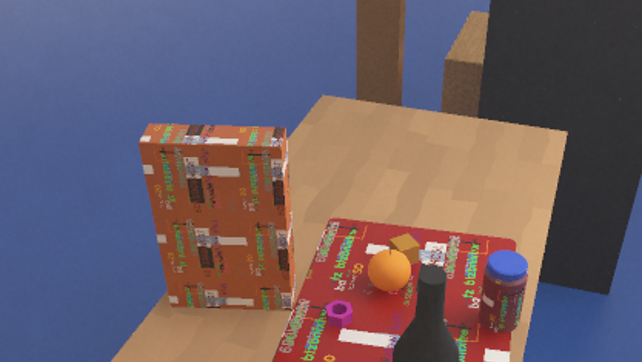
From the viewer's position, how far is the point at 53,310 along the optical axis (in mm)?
2587

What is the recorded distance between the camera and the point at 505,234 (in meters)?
1.33

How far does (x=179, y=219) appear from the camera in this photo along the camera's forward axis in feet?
3.61

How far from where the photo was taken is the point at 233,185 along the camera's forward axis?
106.0 centimetres

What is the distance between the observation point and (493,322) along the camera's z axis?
1.10 metres

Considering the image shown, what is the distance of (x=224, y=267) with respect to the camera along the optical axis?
1.14 m

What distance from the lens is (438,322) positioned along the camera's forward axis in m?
0.79
